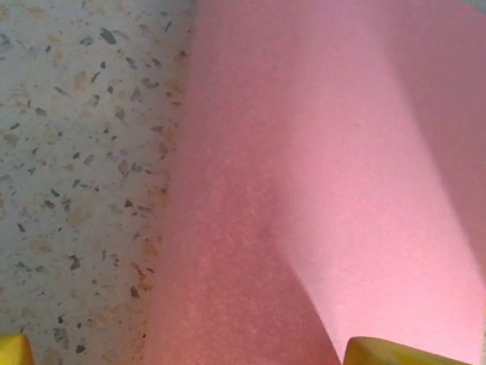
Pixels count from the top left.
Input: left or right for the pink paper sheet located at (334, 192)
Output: right
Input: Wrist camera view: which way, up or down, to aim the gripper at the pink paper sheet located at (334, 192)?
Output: up
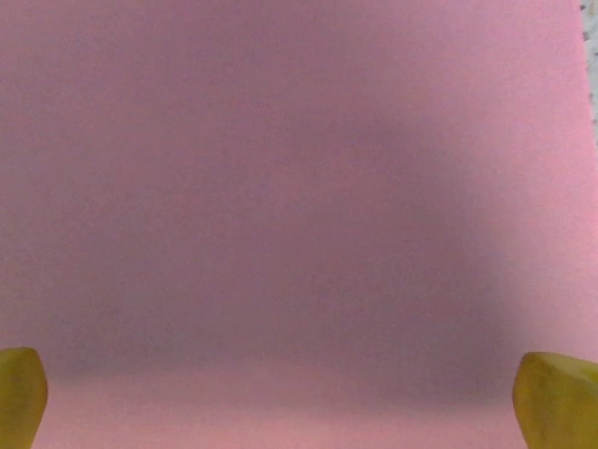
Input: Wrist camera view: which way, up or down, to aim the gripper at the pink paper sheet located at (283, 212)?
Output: up
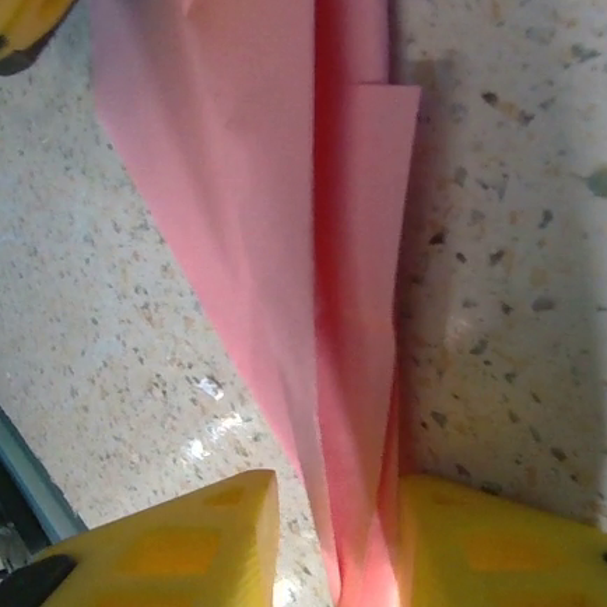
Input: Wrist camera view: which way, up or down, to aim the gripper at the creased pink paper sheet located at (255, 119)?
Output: up
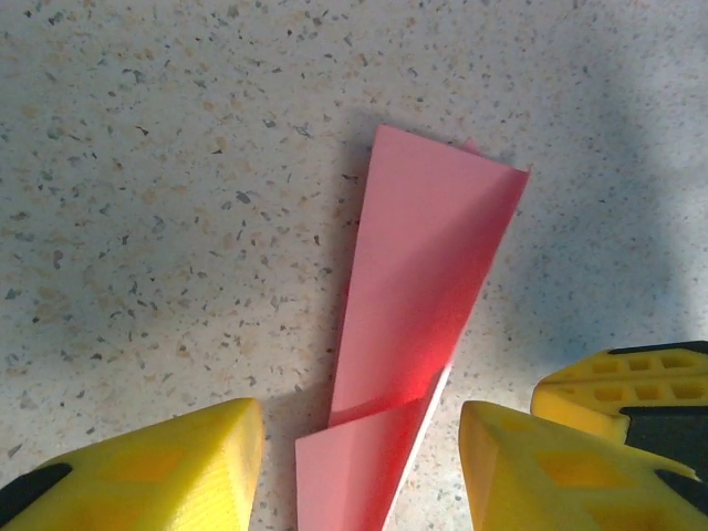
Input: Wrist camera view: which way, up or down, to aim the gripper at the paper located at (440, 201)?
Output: up
